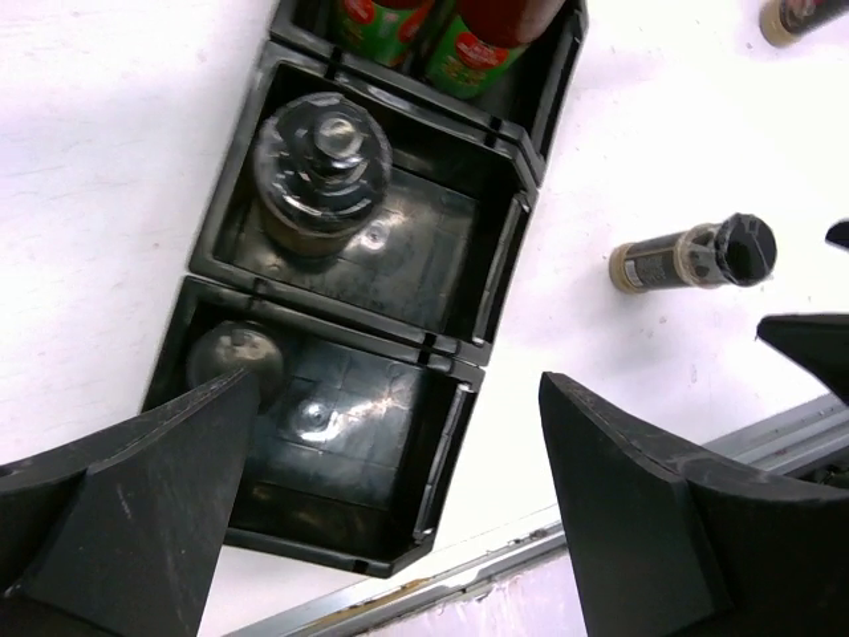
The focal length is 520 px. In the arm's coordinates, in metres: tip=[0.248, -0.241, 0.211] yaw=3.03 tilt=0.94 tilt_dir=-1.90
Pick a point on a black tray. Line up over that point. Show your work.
Black tray: pixel (354, 447)
Where the gripper would land: (321, 356)
Offset right in the picture ≈ 0.023 m
Offset up in the picture ≈ -0.060 m
Picture right, in the arm's axes = (cos(yaw), sin(yaw)) = (cos(3.03), sin(3.03)) = (-0.994, 0.111)
Picture up, in the arm's axes = (-sin(yaw), cos(yaw)) = (-0.111, -0.994)
Move = offset right × picture right + offset up × picture up = 0.023 × (-0.994, 0.111) + (-0.060) × (-0.111, -0.994) = (-0.016, 0.062) m
Goal = tip + move = (0.248, -0.241) + (-0.016, 0.062) = (0.232, -0.179) m
Distance to move = √((-0.016)² + 0.062²) = 0.064 m
Lined up already (within 0.02 m)? 0.064 ≥ 0.02, so no
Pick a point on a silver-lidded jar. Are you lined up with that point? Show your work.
Silver-lidded jar: pixel (323, 153)
Where the gripper would land: (321, 356)
Offset right in the picture ≈ -0.015 m
Offset up in the picture ≈ 0.084 m
Picture right, in the arm's axes = (cos(yaw), sin(yaw)) = (cos(3.03), sin(3.03)) = (-0.994, 0.111)
Picture up, in the arm's axes = (-sin(yaw), cos(yaw)) = (-0.111, -0.994)
Move = offset right × picture right + offset up × picture up = -0.015 × (-0.994, 0.111) + 0.084 × (-0.111, -0.994) = (0.006, -0.085) m
Goal = tip + move = (0.248, -0.241) + (0.006, -0.085) = (0.254, -0.326) m
Distance to move = √(0.006² + (-0.085)²) = 0.085 m
Lined up (within 0.02 m)? 0.085 ≥ 0.02, so no
